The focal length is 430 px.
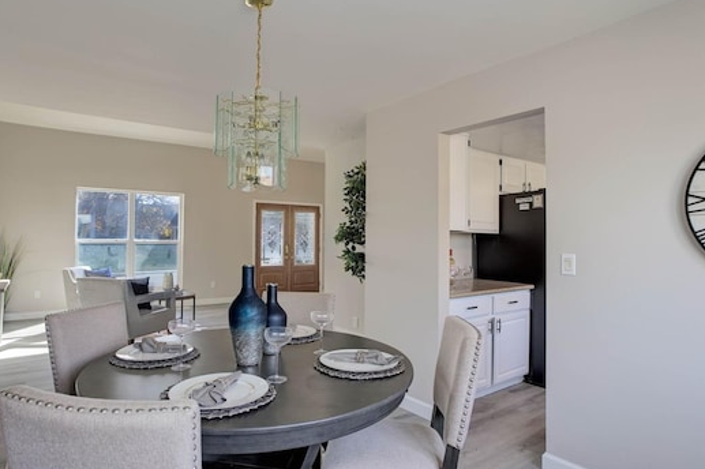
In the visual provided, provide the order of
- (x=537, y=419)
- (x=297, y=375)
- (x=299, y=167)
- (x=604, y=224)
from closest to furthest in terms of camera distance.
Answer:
(x=297, y=375)
(x=604, y=224)
(x=537, y=419)
(x=299, y=167)

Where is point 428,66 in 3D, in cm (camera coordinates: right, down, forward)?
(47, -104, 274)

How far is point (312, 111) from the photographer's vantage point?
12.2 ft

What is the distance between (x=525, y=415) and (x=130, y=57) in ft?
11.6

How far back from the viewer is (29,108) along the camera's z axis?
17.3ft

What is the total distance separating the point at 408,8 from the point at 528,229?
8.02 ft

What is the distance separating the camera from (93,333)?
1.91 meters

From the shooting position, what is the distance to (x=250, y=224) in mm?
8226

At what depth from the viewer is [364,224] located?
13.0ft

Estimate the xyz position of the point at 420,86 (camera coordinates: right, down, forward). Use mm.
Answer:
(471, -1039, 3095)

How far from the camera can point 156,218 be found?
732 cm

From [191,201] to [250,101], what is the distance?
588 centimetres

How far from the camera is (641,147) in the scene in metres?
2.12

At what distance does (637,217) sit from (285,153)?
1755mm

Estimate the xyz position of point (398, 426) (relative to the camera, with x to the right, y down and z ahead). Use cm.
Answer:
(19, 80, 181)

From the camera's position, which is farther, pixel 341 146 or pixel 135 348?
pixel 341 146

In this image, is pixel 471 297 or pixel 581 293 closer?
pixel 581 293

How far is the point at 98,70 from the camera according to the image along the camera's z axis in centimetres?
272

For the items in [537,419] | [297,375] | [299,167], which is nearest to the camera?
[297,375]

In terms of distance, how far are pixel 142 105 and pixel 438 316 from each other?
9.44 ft

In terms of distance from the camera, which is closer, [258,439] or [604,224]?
[258,439]

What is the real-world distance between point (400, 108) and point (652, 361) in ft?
7.51

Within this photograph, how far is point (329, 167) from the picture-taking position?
5.42 metres
